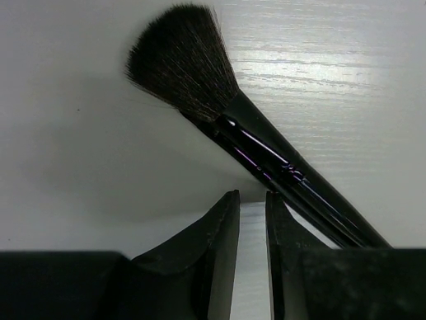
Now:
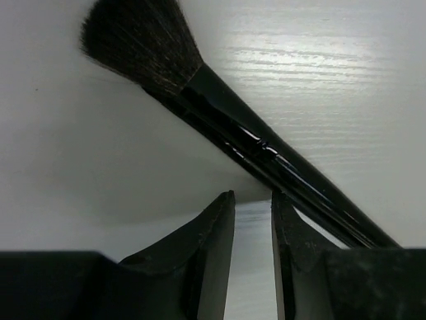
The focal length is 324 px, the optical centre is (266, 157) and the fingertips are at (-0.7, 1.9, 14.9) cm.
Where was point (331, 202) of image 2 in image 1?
[336, 208]
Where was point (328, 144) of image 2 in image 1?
[335, 152]
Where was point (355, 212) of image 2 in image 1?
[357, 219]
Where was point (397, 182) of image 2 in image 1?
[399, 192]
